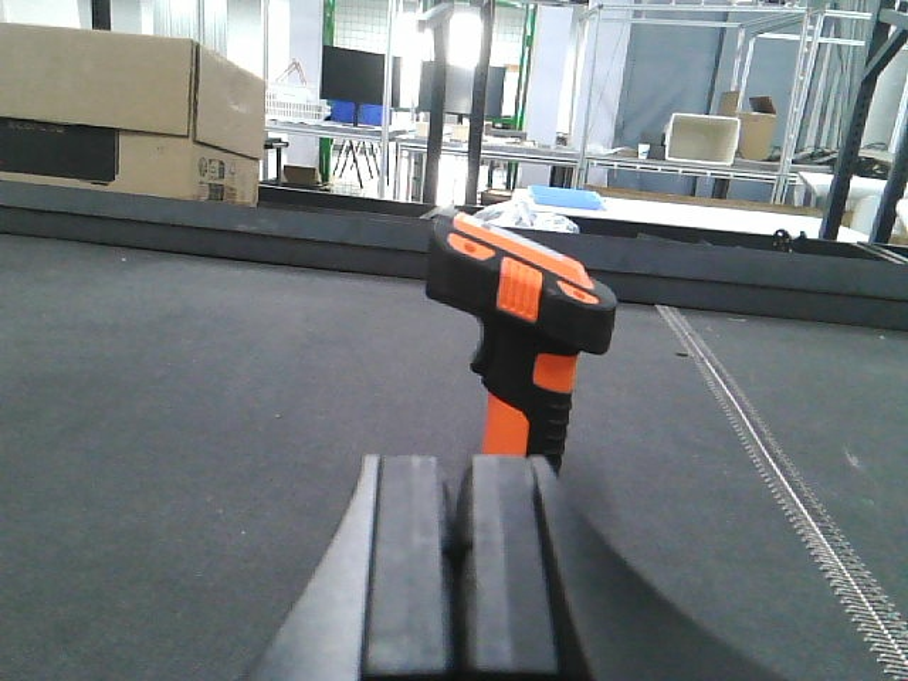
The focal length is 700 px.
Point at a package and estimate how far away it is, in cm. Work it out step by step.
Pixel: (115, 112)
Opposite edges: (122, 190), (136, 36)
Size in pixels = sqrt((136 - 122)^2 + (190 - 36)^2) = 155 px
True size: about 21.5 cm
Depth = focal length * true size / size in pixels = 700 * 21.5 / 155 = 97.1 cm
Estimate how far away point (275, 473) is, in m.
0.468
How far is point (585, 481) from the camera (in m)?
0.487
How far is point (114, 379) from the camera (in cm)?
59.2
